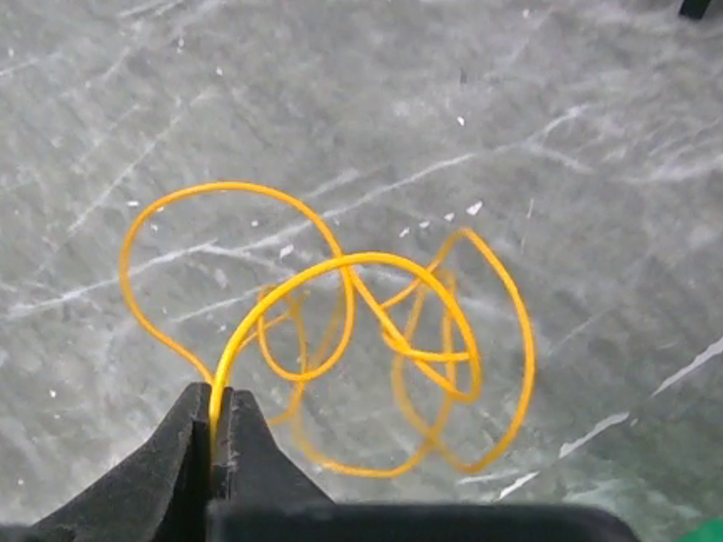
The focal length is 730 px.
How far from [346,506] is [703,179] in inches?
12.22

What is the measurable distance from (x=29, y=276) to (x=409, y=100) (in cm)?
19.9

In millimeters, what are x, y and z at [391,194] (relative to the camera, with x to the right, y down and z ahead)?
(12, -33, 325)

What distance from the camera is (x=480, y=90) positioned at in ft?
1.08

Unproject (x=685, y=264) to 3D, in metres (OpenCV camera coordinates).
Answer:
(0.125, -0.002, 0.305)

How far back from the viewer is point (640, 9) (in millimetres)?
328

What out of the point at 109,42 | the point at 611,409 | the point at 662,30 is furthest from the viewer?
the point at 109,42

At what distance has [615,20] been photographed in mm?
329

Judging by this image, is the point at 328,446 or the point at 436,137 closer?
the point at 328,446

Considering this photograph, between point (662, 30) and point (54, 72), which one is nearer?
point (662, 30)

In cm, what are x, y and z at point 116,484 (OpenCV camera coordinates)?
(-3.2, 2.8, 8.9)

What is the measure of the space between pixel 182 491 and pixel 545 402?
0.23 metres

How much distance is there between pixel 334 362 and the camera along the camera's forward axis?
1.025 ft

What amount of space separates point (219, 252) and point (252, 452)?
23.5 centimetres

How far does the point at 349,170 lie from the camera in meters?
0.33

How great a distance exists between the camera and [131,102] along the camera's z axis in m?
0.35

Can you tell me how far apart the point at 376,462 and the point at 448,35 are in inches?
7.47

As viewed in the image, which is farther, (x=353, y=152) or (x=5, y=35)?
(x=5, y=35)

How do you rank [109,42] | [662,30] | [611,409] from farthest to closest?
1. [109,42]
2. [662,30]
3. [611,409]

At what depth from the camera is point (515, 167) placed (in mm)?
321

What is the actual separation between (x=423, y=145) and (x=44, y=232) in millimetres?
186

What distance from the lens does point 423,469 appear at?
0.30 m

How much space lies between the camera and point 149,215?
0.34 m
